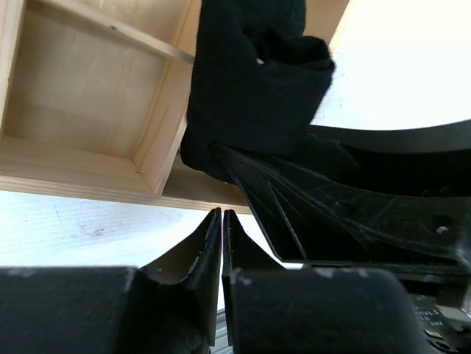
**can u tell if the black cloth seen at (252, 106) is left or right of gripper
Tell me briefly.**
My answer: right.

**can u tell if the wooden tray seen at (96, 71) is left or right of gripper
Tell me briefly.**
My answer: left.

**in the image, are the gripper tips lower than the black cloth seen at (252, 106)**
Yes.

